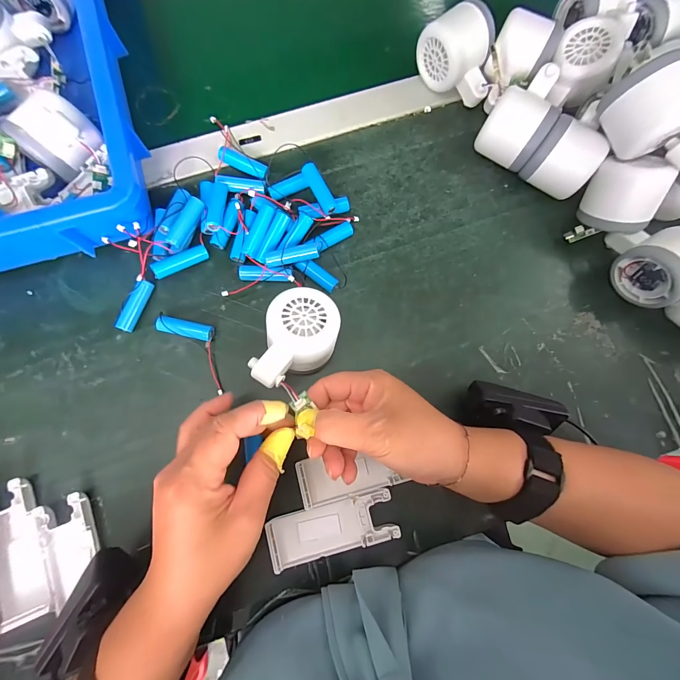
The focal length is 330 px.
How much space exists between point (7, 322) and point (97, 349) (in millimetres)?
83

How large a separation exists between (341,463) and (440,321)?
0.17 m

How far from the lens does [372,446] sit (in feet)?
0.69

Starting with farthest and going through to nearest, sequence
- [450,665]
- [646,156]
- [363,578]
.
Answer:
[646,156] > [363,578] > [450,665]

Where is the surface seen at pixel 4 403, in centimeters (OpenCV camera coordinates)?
(-29.9, 5.7, 29.7)

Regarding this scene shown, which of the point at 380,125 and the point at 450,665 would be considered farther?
the point at 380,125

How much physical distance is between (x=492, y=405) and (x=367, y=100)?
1.115 ft

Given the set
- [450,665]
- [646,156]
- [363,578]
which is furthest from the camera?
[646,156]

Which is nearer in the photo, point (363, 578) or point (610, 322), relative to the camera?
point (363, 578)

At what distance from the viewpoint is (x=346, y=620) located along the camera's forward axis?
0.747ft

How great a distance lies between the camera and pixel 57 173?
0.29 m

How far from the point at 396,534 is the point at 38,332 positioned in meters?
0.36

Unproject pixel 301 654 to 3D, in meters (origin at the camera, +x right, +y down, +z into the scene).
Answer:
(-0.025, 0.203, 0.215)

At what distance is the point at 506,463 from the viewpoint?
222mm

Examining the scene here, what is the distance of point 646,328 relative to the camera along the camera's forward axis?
321mm

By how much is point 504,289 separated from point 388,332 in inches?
4.95

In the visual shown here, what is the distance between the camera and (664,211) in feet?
1.11

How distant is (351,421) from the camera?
0.22m

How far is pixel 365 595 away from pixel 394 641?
30 mm

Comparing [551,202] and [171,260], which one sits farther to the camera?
[551,202]

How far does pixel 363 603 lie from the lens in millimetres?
227

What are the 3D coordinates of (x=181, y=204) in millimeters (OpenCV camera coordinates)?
(-148, -126, 311)

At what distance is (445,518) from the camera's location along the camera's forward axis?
0.29 meters
